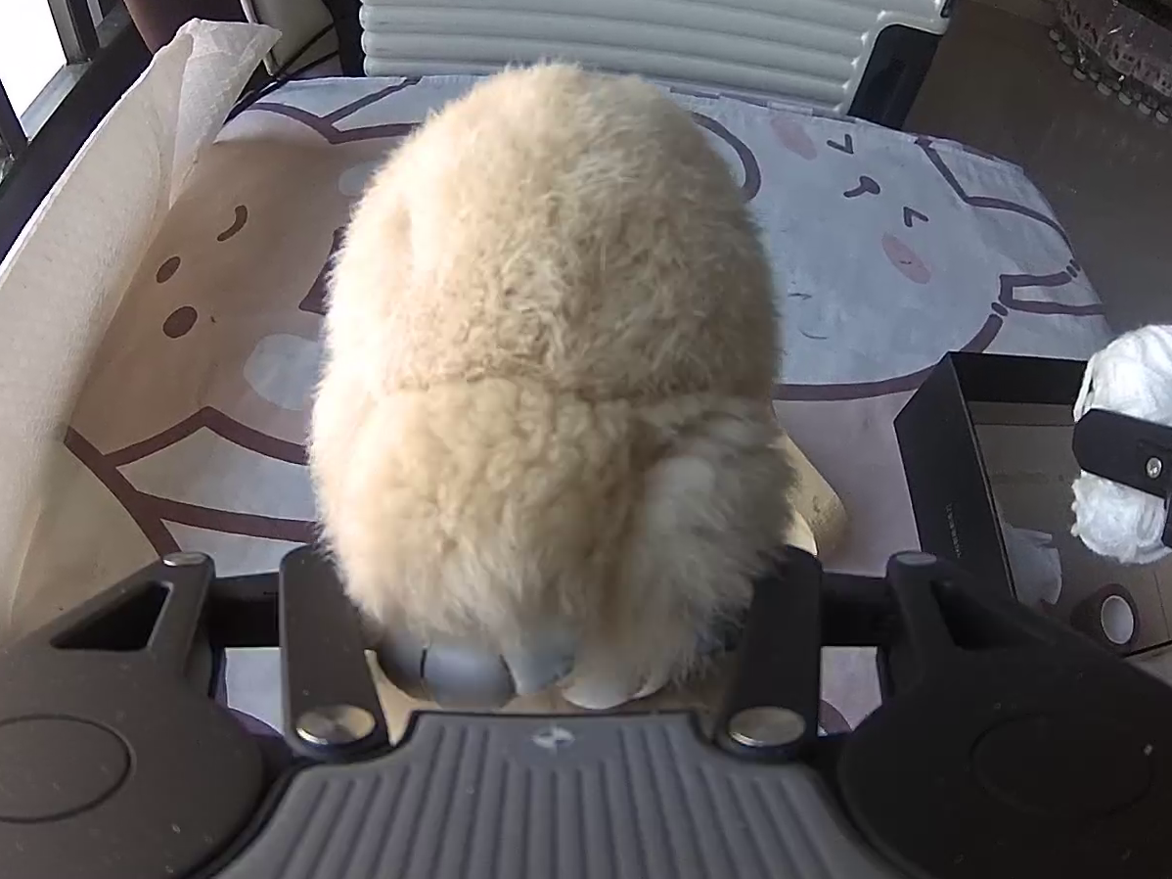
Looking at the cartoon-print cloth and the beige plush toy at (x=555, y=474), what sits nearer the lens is the beige plush toy.
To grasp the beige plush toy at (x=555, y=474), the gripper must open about 3 in.
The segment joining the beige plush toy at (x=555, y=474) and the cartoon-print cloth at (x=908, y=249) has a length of 20 in.
